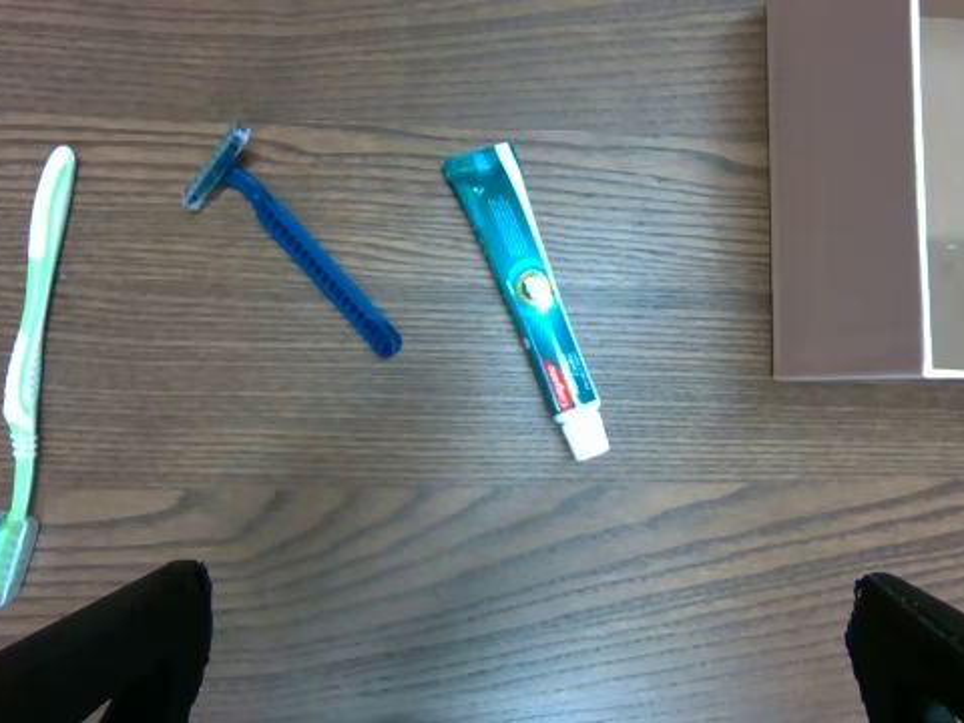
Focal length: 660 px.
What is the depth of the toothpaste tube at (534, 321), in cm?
29.4
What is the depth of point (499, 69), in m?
0.300
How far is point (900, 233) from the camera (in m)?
0.227
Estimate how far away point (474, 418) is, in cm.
29.2
